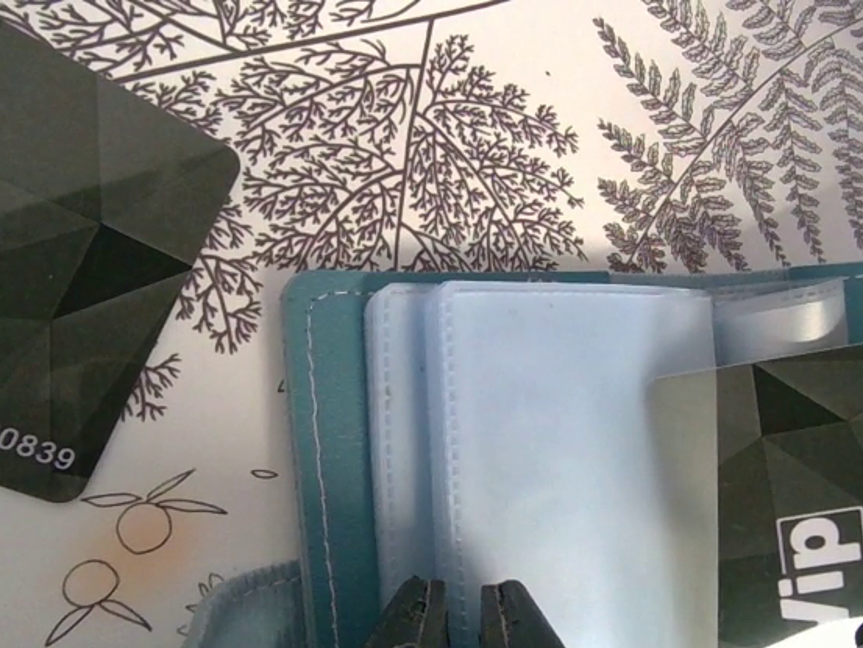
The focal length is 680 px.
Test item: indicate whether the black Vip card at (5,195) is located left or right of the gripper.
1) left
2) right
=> 1) left
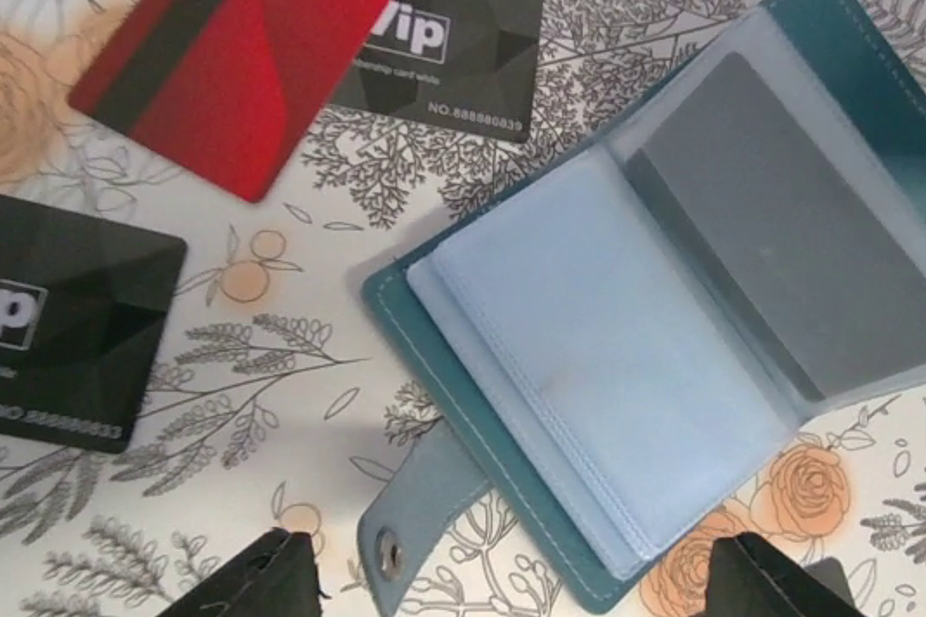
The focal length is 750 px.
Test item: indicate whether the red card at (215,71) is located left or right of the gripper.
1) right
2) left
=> 2) left
